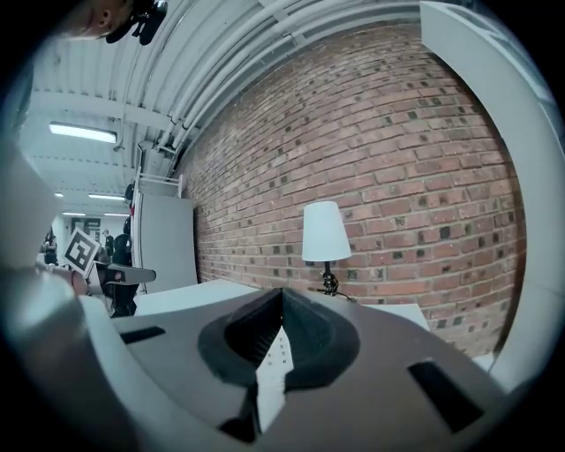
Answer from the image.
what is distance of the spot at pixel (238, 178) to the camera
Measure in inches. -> It's 33.9 inches away.
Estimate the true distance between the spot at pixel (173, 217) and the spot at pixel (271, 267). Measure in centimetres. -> About 103.1 centimetres.
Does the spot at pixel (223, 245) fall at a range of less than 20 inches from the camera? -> no
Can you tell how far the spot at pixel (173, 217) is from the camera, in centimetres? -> I'd say 101.7 centimetres.
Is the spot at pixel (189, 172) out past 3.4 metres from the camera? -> no
